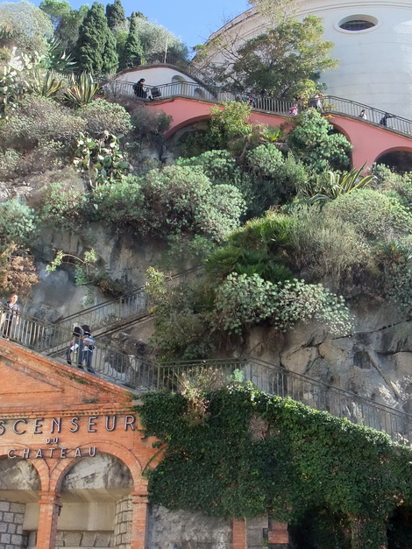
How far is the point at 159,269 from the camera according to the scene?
21335mm

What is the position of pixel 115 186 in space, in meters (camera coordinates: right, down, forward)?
(-3.06, -2.95, 22.52)

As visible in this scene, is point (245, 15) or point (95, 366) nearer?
point (95, 366)

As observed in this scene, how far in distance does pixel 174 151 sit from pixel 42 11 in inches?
687

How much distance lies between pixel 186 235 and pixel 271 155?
5536 mm

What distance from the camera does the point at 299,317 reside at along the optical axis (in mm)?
16723

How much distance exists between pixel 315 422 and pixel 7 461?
755 cm

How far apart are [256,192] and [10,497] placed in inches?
545

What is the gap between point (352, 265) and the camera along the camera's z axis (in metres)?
18.6

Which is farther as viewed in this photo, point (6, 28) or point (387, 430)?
point (6, 28)

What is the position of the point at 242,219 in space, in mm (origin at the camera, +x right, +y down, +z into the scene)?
(1304, -1963, 23685)

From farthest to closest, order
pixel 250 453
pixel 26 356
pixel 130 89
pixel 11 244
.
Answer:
pixel 130 89, pixel 11 244, pixel 26 356, pixel 250 453

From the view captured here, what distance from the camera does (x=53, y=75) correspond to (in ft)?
92.9

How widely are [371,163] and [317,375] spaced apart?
46.3 ft

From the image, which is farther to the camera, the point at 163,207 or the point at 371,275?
the point at 163,207

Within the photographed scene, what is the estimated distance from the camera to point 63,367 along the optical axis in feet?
52.0

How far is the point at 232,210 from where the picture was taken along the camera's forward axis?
22.4m

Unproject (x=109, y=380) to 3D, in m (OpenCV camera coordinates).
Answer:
(-2.33, 2.56, 15.79)

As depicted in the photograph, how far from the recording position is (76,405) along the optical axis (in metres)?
15.5

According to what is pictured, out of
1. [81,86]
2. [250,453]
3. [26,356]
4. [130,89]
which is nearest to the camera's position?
[250,453]

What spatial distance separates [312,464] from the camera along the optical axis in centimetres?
1340

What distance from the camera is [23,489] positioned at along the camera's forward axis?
1547cm

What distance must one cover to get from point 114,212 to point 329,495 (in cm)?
1247
